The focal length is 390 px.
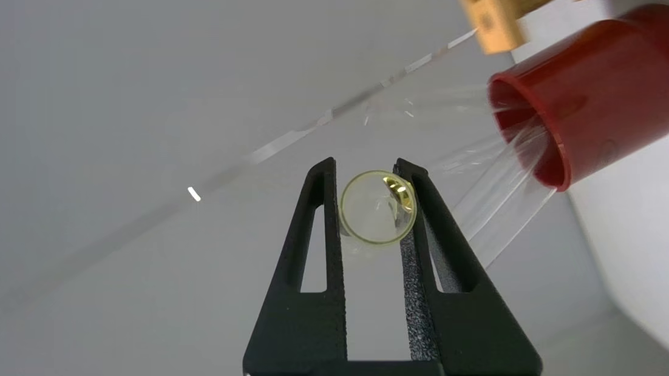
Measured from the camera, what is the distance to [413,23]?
1.343ft

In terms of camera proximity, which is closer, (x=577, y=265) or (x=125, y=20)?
(x=125, y=20)

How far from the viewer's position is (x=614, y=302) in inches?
20.45

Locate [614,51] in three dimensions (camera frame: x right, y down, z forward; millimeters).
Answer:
(148, -72, 206)

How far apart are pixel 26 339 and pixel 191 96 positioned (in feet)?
1.300

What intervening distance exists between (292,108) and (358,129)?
0.251 feet

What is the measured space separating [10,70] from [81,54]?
7.5 centimetres

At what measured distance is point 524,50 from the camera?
39.0cm

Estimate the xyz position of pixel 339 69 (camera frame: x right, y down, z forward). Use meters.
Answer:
(0.005, -0.128, 0.420)

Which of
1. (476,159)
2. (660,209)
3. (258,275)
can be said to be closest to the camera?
(660,209)

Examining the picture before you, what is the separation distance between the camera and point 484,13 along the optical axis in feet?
0.699

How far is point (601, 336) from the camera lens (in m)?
0.538

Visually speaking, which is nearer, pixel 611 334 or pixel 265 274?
pixel 265 274

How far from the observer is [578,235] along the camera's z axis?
49.0 cm

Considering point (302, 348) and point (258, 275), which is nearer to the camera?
point (302, 348)

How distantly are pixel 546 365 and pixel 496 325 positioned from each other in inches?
23.24

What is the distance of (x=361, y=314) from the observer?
0.515m

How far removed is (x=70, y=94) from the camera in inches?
16.18

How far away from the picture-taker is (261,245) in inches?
18.82

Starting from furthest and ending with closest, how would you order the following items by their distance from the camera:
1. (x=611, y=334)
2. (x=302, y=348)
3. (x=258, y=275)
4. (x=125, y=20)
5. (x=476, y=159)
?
(x=611, y=334) → (x=258, y=275) → (x=476, y=159) → (x=125, y=20) → (x=302, y=348)

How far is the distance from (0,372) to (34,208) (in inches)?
10.02

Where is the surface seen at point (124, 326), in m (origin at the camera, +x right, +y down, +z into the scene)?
(-0.273, 0.180, 0.505)

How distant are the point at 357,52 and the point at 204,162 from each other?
0.685 feet
